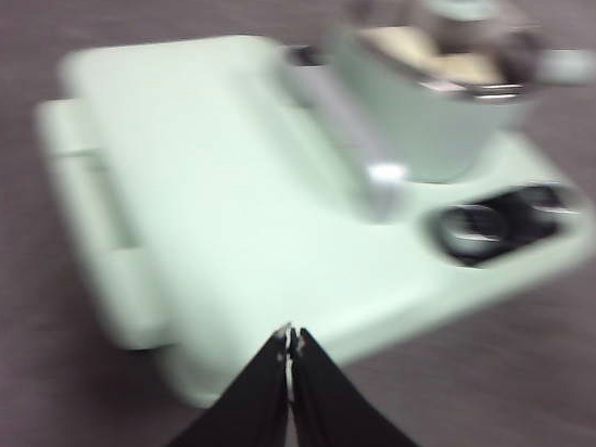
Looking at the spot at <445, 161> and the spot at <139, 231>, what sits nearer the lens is the spot at <139, 231>.
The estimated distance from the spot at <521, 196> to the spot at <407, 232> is 129 mm.
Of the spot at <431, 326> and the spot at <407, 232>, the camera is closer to the spot at <407, 232>.
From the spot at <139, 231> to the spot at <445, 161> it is 224 mm.
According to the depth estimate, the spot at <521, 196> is 376 mm from the camera.
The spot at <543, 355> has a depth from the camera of 371 mm.
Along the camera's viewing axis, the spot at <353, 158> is 301 mm out.
